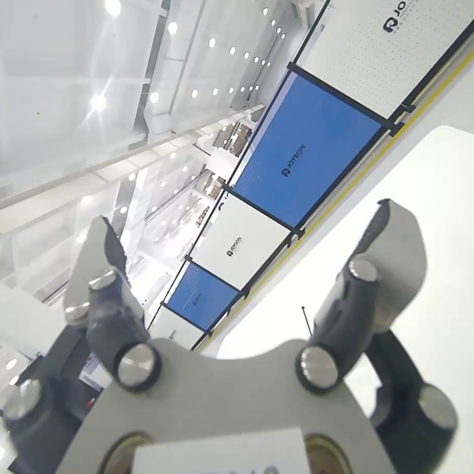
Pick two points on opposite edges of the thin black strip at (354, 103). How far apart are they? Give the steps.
Real size: about 103.6 cm
Edges: (288, 64), (391, 126)
Size in the image = sqrt((391 - 288)^2 + (126 - 64)^2) = 120 px
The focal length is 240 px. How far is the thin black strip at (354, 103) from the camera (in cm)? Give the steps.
Depth = focal length * real size / size in the image = 240 * 103.6 / 120 = 207.2 cm
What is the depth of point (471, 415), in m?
0.166
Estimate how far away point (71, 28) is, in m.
5.088
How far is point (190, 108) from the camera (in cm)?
970.3
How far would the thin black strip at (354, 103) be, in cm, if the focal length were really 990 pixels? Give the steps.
Depth = focal length * real size / size in the image = 990 * 103.6 / 120 = 854.7 cm
